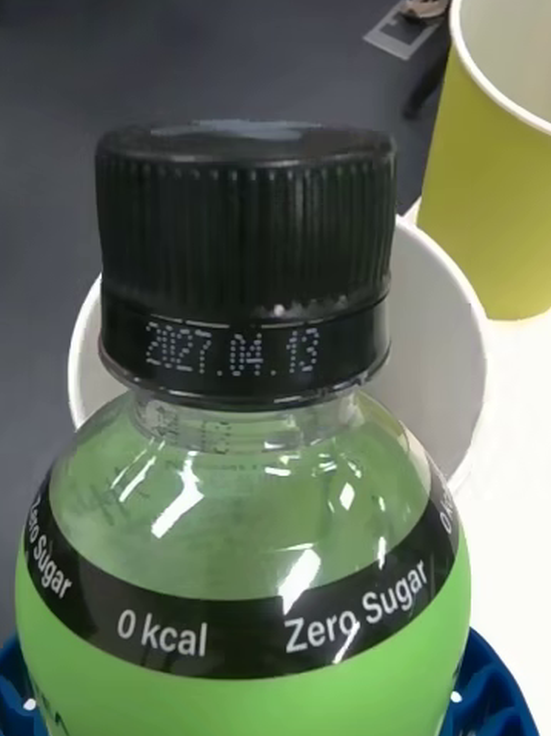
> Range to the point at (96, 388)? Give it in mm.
303mm
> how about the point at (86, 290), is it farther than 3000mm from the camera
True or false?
false
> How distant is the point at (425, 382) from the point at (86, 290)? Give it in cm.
127.2cm
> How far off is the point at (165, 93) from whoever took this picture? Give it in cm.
178.4cm
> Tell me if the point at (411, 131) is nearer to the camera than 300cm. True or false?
true
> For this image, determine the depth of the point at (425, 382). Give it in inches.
14.4in
